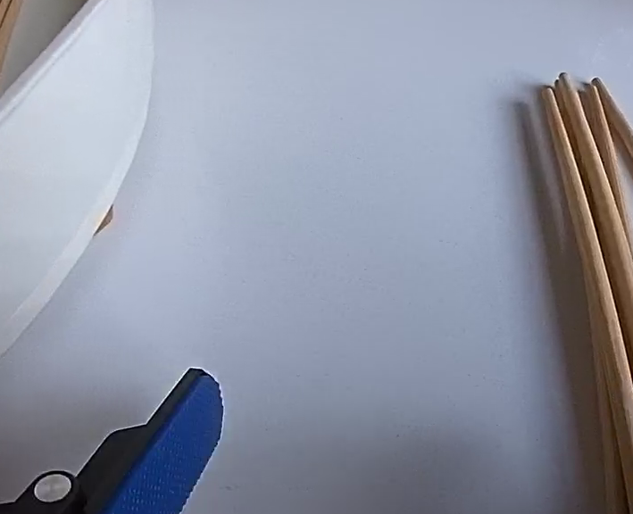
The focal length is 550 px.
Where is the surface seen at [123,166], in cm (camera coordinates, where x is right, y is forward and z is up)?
(-6.8, 18.1, 3.0)

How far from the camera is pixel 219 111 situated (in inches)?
8.48

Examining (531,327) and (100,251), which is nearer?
(531,327)

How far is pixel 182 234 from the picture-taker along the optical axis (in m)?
0.185

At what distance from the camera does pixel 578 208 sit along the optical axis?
173mm

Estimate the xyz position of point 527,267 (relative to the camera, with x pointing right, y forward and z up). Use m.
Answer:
(0.068, 0.168, -0.004)

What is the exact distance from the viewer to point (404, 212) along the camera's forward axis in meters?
0.182

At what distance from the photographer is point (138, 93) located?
180 mm

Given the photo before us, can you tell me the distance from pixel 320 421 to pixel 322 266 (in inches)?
1.97

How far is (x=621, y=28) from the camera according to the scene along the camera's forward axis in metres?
0.236

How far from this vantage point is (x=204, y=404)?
111 millimetres

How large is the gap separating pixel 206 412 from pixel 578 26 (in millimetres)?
250

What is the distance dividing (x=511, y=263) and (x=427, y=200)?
0.036 m

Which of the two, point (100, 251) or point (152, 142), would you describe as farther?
point (152, 142)

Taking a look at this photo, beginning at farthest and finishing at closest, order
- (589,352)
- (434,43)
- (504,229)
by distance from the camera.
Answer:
(434,43)
(504,229)
(589,352)

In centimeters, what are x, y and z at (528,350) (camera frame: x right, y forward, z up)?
(6.2, 15.3, -2.9)

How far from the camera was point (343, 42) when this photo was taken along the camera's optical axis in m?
0.235

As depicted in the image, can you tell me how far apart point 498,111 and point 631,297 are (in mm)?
94

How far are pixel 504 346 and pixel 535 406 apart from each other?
0.021 m

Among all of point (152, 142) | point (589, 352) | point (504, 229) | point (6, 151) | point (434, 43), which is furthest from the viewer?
point (434, 43)

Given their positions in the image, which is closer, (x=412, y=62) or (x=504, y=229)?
(x=504, y=229)

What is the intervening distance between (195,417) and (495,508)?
82 millimetres

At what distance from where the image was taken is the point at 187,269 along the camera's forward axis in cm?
17.7
